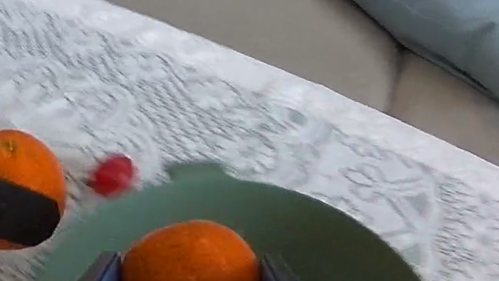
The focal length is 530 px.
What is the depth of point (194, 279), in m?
0.126
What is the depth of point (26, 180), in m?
0.177
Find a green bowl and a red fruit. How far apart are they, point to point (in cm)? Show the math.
Green bowl: at (329, 249), depth ≈ 27.7 cm
Red fruit: at (114, 172), depth ≈ 36.3 cm
Offset in the image plane ≈ 13.4 cm
Depth offset = 36.3 - 27.7 = 8.6 cm
Total distance = √(offset in the image plane² + depth offset²) = √(13.4² + 8.6²) = 15.9 cm
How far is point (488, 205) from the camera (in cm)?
45.6
